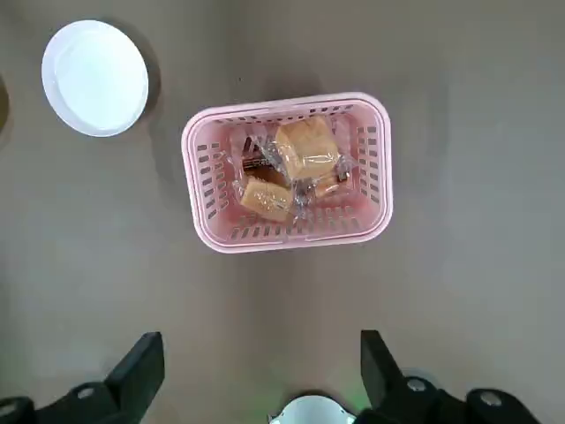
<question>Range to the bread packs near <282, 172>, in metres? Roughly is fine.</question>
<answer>0.51</answer>
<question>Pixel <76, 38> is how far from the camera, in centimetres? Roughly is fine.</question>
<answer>57</answer>
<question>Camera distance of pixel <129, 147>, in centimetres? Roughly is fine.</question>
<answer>61</answer>
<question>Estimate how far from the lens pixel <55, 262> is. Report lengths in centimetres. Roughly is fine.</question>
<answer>67</answer>
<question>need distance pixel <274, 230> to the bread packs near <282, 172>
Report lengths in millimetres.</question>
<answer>87</answer>
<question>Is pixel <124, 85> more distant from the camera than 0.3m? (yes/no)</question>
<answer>yes</answer>
